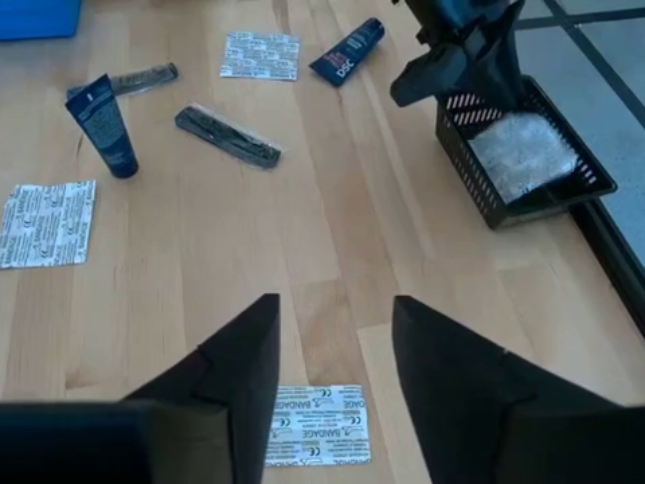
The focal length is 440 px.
To center the black basket seen at (x=468, y=114) on the tool axis, the gripper moves 16.8 cm right and 1.7 cm up.
The gripper's remaining advance to be level with the black basket seen at (x=468, y=114) is 38.7 cm.
The end effector points straight at the tube seen at (x=94, y=109) after shifting 18.5 cm left and 3.0 cm up.
